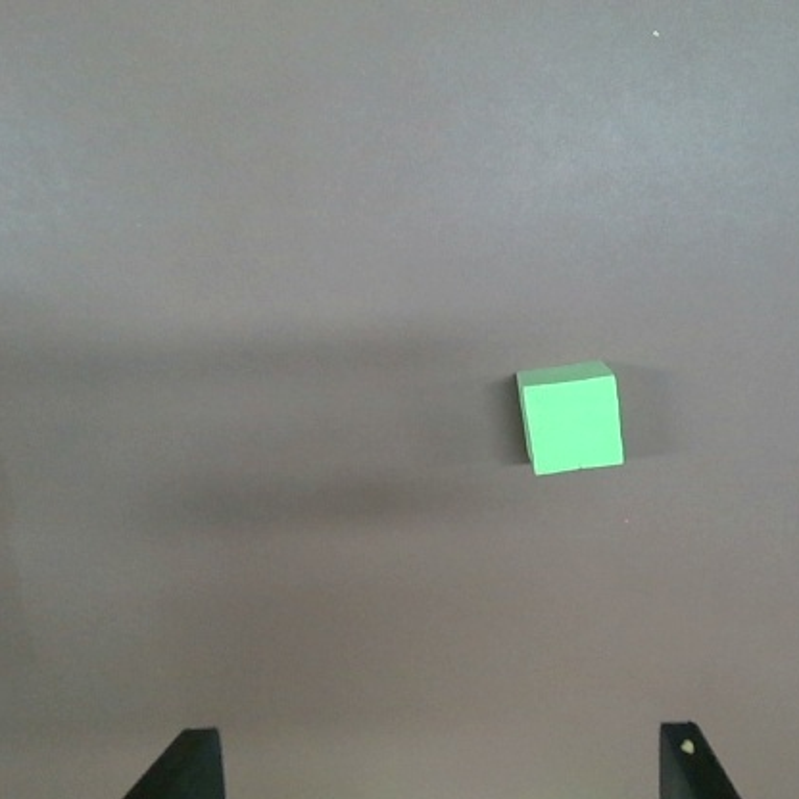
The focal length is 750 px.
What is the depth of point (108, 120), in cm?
47.8
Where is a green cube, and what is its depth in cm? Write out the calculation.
Pixel: (567, 415)
Edge pixels: (564, 365), (578, 469)
Size in the image = sqrt((578 - 564)**2 + (469 - 365)**2) = 105 px
Actual size ~ 7.2 cm
Depth = focal length * actual size / size in the image = 750 * 7.2 / 105 = 51.4 cm
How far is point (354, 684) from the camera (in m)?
0.60
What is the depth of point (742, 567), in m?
0.57
